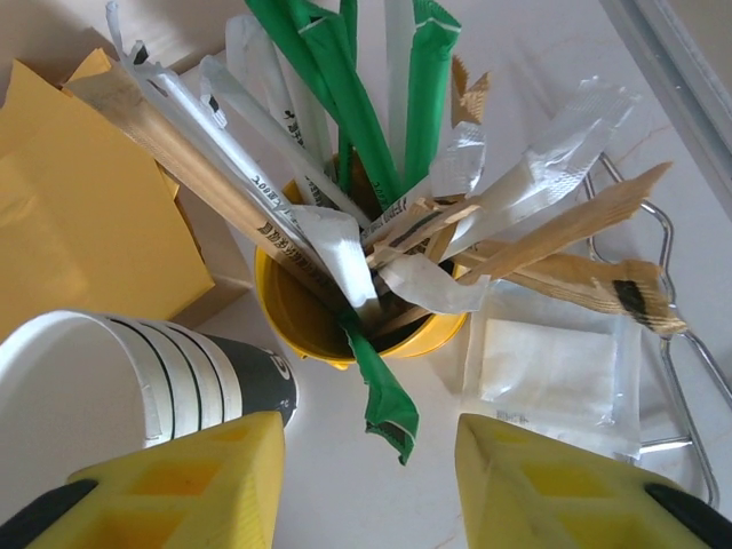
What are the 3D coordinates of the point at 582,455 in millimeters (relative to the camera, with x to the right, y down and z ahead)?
(35, 29, 72)

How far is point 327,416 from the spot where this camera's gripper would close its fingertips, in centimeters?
21.8

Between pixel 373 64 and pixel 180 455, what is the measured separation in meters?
0.328

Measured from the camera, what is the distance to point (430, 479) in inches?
10.90

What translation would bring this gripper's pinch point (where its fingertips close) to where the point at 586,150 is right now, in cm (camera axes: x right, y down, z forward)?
(5.0, -6.2, 0.8)

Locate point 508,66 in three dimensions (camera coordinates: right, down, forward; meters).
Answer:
(0.099, -0.142, 0.306)

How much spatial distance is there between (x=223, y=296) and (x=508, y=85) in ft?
0.800

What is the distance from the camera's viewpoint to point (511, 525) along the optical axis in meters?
0.061

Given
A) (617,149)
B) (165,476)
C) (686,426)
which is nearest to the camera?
(165,476)

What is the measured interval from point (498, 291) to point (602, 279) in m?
0.197

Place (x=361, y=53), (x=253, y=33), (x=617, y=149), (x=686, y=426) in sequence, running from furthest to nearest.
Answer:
(x=361, y=53)
(x=617, y=149)
(x=686, y=426)
(x=253, y=33)

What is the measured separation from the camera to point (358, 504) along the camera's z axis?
0.286 meters

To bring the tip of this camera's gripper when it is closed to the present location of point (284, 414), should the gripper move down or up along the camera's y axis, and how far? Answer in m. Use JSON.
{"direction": "down", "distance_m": 0.054}

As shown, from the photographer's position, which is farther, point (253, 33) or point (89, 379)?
point (89, 379)

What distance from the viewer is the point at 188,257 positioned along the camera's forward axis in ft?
0.925

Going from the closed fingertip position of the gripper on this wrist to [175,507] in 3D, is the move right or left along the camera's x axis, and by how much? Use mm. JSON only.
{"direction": "left", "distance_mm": 26}

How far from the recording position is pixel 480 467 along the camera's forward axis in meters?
0.075

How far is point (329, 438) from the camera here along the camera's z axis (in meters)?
0.298

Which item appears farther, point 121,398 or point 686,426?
point 686,426

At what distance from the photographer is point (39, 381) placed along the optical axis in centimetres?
18.1

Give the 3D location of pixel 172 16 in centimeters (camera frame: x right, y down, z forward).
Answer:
(-15.4, -20.7, 35.7)

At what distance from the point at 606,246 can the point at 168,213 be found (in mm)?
276

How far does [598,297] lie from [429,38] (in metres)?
0.086

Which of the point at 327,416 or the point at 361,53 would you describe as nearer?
the point at 327,416

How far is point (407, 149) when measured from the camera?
0.164 m

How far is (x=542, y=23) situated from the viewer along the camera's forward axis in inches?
12.01

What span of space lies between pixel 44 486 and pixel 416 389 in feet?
0.643
